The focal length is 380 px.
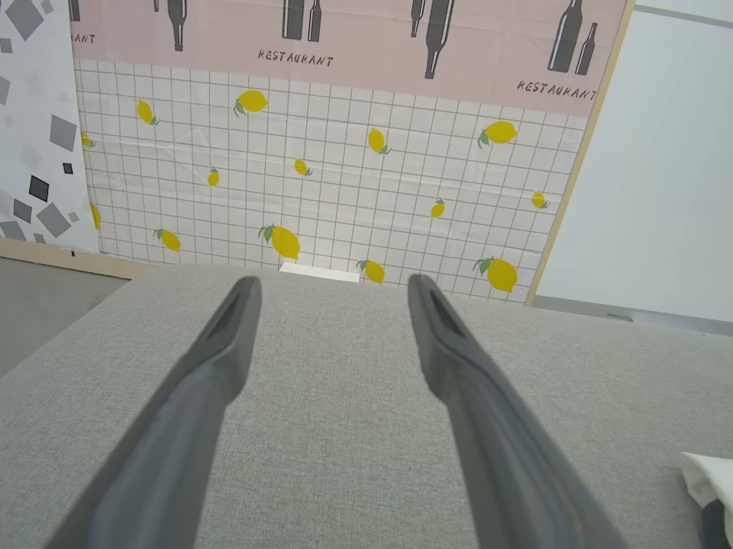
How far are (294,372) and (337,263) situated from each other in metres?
0.720

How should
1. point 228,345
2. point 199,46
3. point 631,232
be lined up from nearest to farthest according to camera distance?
point 228,345, point 199,46, point 631,232

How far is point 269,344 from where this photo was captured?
1.202 ft

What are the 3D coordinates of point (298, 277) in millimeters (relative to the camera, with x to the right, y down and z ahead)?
(-96, 4, 518)

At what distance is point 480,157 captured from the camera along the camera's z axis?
36.35 inches

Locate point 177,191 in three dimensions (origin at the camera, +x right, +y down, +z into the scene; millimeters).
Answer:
(-517, -231, 960)

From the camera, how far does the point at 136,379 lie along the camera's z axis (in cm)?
30.6

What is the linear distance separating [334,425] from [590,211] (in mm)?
1111

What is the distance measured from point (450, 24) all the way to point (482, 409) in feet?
3.089

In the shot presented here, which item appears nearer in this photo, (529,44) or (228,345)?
(228,345)

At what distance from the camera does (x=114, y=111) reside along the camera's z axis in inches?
34.20

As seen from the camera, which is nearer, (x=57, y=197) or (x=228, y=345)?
(x=228, y=345)

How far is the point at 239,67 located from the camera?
0.832 metres

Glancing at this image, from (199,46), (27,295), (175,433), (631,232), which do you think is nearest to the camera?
(175,433)

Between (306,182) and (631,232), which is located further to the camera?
(631,232)

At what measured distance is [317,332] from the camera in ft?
1.287

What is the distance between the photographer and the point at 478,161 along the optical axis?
3.040 ft

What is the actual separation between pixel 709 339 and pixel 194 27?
1.110m

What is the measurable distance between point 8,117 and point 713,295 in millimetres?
2155

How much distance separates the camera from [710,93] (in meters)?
0.994

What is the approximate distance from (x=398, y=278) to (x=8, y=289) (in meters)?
1.147

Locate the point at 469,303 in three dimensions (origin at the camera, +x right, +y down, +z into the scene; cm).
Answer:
(13.4, 3.8, 51.5)

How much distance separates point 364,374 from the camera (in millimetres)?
345
